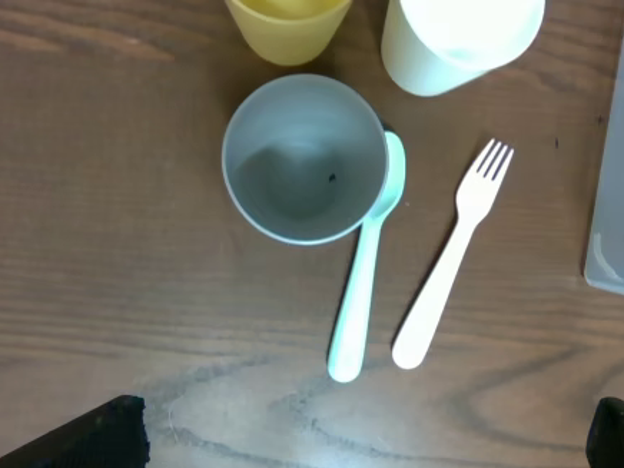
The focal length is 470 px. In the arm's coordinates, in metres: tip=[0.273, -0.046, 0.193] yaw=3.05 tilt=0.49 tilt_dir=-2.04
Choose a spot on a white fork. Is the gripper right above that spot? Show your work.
White fork: pixel (483, 178)
Where the gripper would land: (297, 308)
Offset right in the picture ≈ 0.122 m
Offset up in the picture ≈ 0.087 m
Picture right, in the arm's axes = (cos(yaw), sin(yaw)) = (cos(3.05), sin(3.05)) = (-0.996, 0.091)
Picture up, in the arm's axes = (-sin(yaw), cos(yaw)) = (-0.091, -0.996)
Move = offset right * picture right + offset up * picture up = 0.122 * (-0.996, 0.091) + 0.087 * (-0.091, -0.996) = (-0.129, -0.076) m
Goal = tip + move = (0.273, -0.046) + (-0.129, -0.076) = (0.144, -0.122) m
Length of the move = sqrt((-0.129)^2 + (-0.076)^2) = 0.150 m
Lined up (within 0.02 m)? 0.150 >= 0.02, so no
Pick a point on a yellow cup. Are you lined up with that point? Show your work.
Yellow cup: pixel (289, 27)
Where the gripper would land: (297, 308)
Offset right in the picture ≈ -0.009 m
Offset up in the picture ≈ 0.142 m
Picture right, in the arm's axes = (cos(yaw), sin(yaw)) = (cos(3.05), sin(3.05)) = (-0.996, 0.091)
Picture up, in the arm's axes = (-sin(yaw), cos(yaw)) = (-0.091, -0.996)
Move = offset right * picture right + offset up * picture up = -0.009 * (-0.996, 0.091) + 0.142 * (-0.091, -0.996) = (-0.004, -0.142) m
Goal = tip + move = (0.273, -0.046) + (-0.004, -0.142) = (0.269, -0.188) m
Length of the move = sqrt((-0.004)^2 + (-0.142)^2) = 0.142 m
Lined up (within 0.02 m)? 0.142 >= 0.02, so no
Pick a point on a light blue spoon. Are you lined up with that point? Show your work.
Light blue spoon: pixel (349, 335)
Where the gripper would land: (297, 308)
Offset right in the picture ≈ 0.034 m
Offset up in the picture ≈ -0.017 m
Picture right, in the arm's axes = (cos(yaw), sin(yaw)) = (cos(3.05), sin(3.05)) = (-0.996, 0.091)
Picture up, in the arm's axes = (-sin(yaw), cos(yaw)) = (-0.091, -0.996)
Move = offset right * picture right + offset up * picture up = 0.034 * (-0.996, 0.091) + (-0.017) * (-0.091, -0.996) = (-0.032, 0.020) m
Goal = tip + move = (0.273, -0.046) + (-0.032, 0.020) = (0.241, -0.026) m
Length of the move = sqrt((-0.032)^2 + 0.020^2) = 0.038 m
Lined up (within 0.02 m)? 0.038 >= 0.02, so no
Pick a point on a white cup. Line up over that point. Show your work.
White cup: pixel (451, 40)
Where the gripper would land: (297, 308)
Offset right in the picture ≈ 0.067 m
Offset up in the picture ≈ 0.138 m
Picture right, in the arm's axes = (cos(yaw), sin(yaw)) = (cos(3.05), sin(3.05)) = (-0.996, 0.091)
Picture up, in the arm's axes = (-sin(yaw), cos(yaw)) = (-0.091, -0.996)
Move = offset right * picture right + offset up * picture up = 0.067 * (-0.996, 0.091) + 0.138 * (-0.091, -0.996) = (-0.079, -0.131) m
Goal = tip + move = (0.273, -0.046) + (-0.079, -0.131) = (0.194, -0.177) m
Length of the move = sqrt((-0.079)^2 + (-0.131)^2) = 0.153 m
Lined up already (within 0.02 m)? 0.153 >= 0.02, so no
